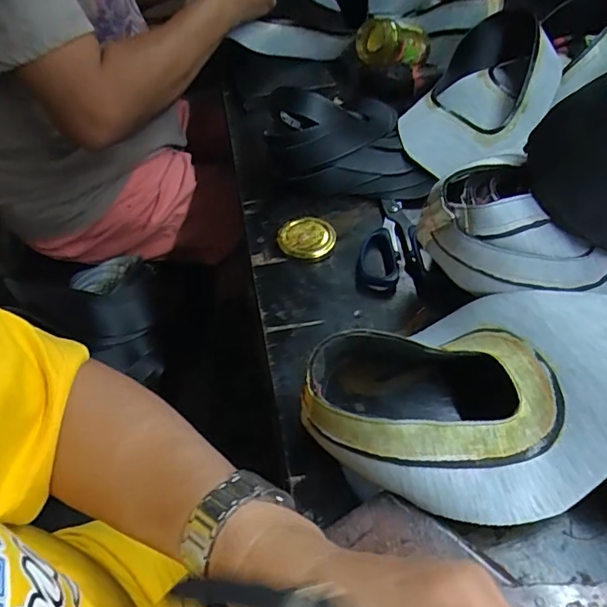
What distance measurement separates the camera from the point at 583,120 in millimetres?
344

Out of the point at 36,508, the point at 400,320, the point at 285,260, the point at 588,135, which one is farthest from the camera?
the point at 285,260

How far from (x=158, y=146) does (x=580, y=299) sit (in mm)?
583

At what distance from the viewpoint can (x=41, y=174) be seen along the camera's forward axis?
0.648 metres

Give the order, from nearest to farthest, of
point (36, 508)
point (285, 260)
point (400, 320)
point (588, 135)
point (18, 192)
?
1. point (36, 508)
2. point (588, 135)
3. point (400, 320)
4. point (285, 260)
5. point (18, 192)

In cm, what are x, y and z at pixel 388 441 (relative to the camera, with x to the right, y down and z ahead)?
(4.9, 8.0, 28.7)

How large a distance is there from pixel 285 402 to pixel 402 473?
0.118 meters

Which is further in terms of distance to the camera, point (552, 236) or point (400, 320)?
point (400, 320)

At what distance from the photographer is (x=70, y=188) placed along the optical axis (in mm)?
649

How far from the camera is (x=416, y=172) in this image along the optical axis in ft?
1.711

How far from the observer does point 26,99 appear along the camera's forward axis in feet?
1.827

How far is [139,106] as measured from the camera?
0.568 m

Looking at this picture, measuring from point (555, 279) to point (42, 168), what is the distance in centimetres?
61.5

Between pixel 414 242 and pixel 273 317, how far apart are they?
0.148m

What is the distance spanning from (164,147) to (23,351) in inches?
20.68

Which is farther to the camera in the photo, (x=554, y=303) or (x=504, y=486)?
(x=554, y=303)

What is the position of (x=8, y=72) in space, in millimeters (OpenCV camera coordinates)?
(-315, -246, 529)

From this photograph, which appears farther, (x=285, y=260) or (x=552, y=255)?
(x=285, y=260)

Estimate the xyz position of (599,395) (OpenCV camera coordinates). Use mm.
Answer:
(186, 58, 312)

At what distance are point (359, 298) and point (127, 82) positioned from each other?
0.370 metres

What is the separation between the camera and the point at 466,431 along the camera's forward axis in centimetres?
29.7

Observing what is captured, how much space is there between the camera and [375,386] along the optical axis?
382mm

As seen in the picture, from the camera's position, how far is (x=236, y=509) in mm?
217
